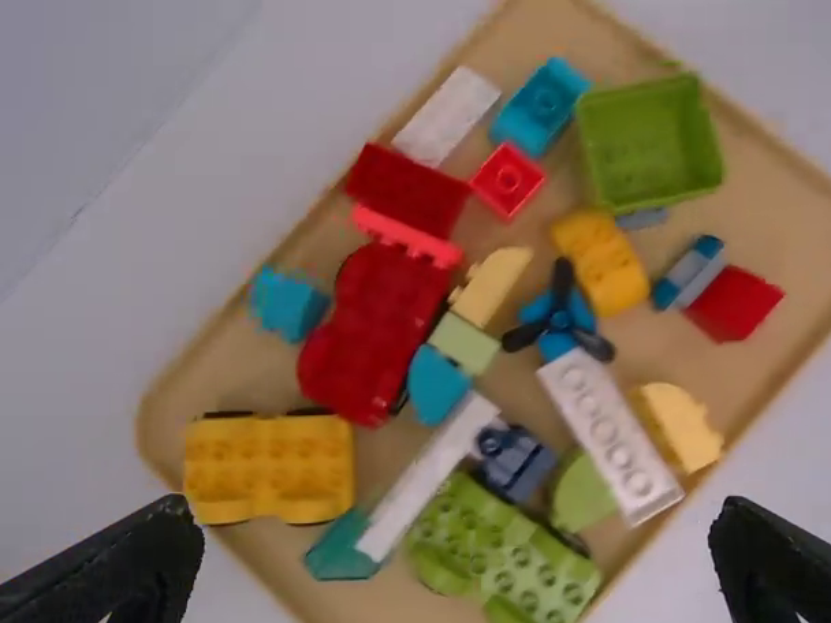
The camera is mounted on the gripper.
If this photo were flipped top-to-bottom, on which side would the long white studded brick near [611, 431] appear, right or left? right
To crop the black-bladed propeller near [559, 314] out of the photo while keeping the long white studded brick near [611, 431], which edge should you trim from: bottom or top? top
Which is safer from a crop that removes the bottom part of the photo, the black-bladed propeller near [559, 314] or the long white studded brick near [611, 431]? the black-bladed propeller
